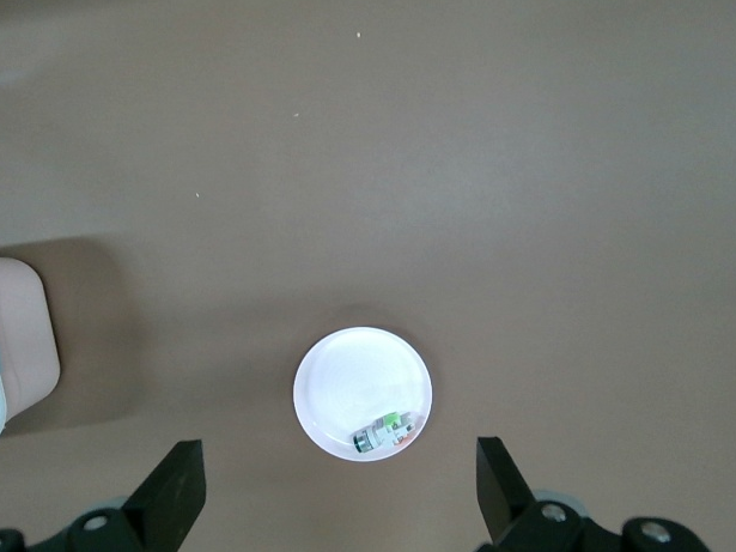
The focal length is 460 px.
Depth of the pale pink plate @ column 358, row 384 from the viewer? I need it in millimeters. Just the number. 625
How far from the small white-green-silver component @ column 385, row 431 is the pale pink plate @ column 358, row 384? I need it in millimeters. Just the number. 71
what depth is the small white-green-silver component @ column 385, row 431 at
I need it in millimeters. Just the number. 600
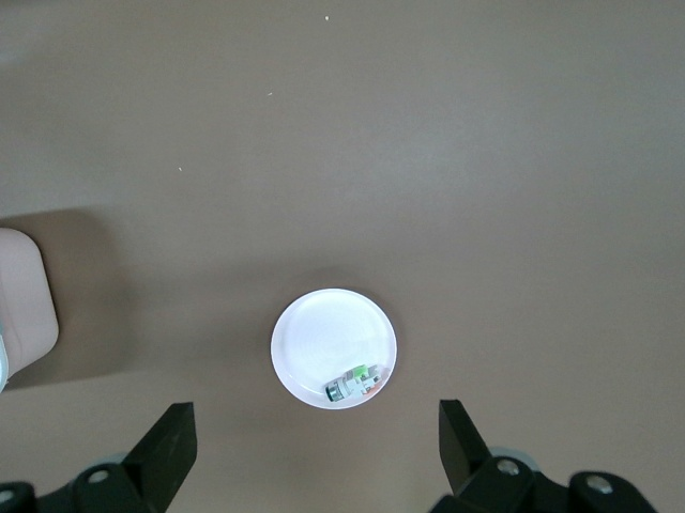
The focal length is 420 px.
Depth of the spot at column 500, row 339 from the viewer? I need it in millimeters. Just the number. 617
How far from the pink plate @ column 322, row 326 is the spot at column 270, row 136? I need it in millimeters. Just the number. 285
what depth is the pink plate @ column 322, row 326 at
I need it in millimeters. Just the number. 614
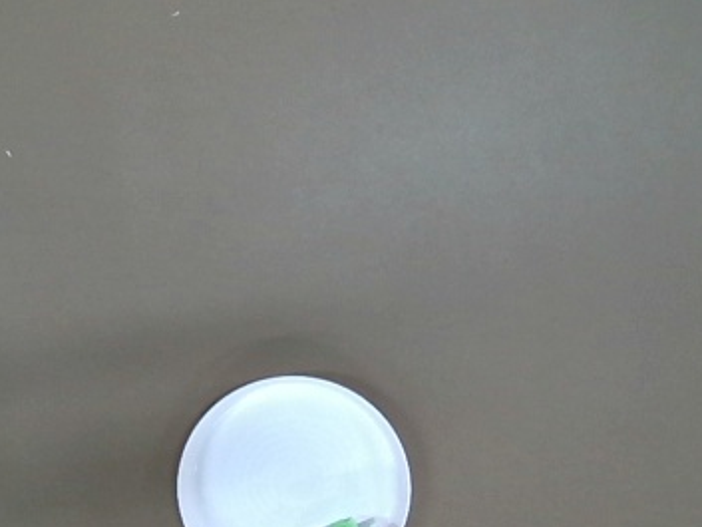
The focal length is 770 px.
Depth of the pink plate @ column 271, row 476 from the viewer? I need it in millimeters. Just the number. 604
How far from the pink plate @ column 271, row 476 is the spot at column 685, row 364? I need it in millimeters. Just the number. 340
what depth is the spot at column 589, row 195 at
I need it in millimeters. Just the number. 605
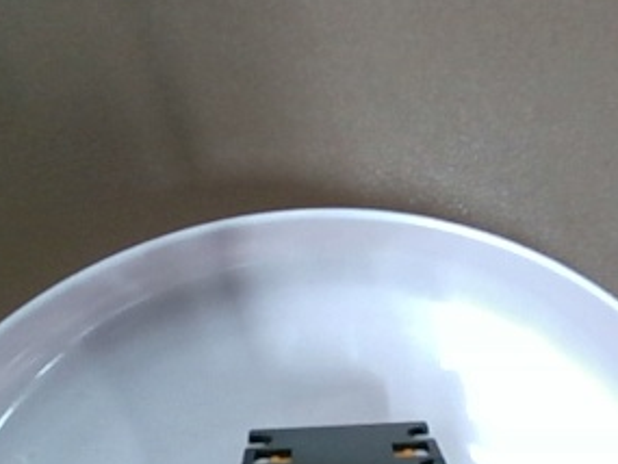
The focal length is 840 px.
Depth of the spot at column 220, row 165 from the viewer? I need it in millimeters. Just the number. 165
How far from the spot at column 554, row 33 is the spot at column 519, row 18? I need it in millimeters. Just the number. 8
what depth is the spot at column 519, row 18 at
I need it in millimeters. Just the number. 166
